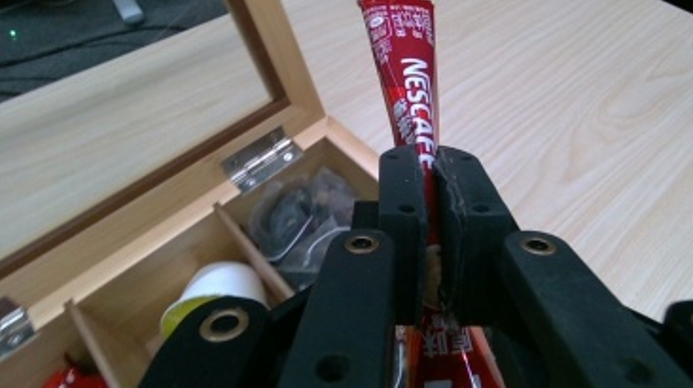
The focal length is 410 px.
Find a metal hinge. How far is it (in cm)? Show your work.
Position in the image: (271, 154)
Opposite edges: (231, 180), (291, 140)
Size in pixels = sqrt((291 - 231)^2 + (180 - 140)^2) = 72 px
True size: about 3.8 cm
Distance from the camera = focal length * true size / size in pixels = 410 * 3.8 / 72 = 21.6 cm
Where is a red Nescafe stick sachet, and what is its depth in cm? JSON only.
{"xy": [449, 352], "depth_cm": 8.7}
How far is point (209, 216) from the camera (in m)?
0.20
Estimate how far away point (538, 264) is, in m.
0.07
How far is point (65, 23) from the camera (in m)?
1.53
